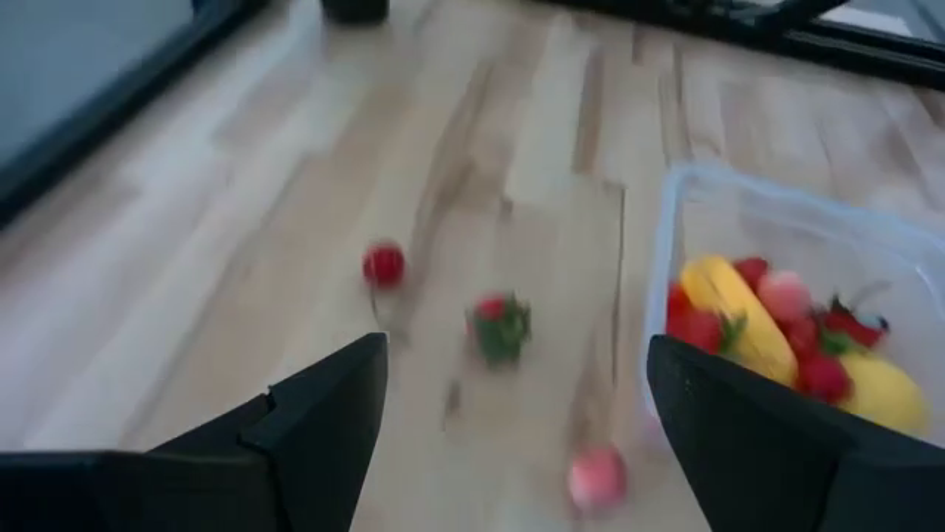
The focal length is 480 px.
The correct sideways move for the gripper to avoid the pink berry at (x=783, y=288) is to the left.
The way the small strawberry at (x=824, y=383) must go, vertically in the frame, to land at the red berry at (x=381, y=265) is up.
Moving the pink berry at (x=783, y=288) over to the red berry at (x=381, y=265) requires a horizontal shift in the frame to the left.
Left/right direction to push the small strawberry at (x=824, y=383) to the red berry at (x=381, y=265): left.
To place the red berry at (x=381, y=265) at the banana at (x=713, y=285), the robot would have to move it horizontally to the right in the image.
